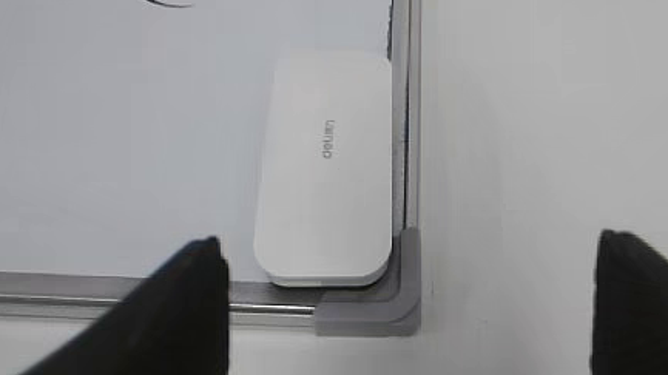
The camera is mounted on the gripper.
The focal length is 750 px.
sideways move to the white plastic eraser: left by 38 millimetres
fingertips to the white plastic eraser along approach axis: 232 millimetres
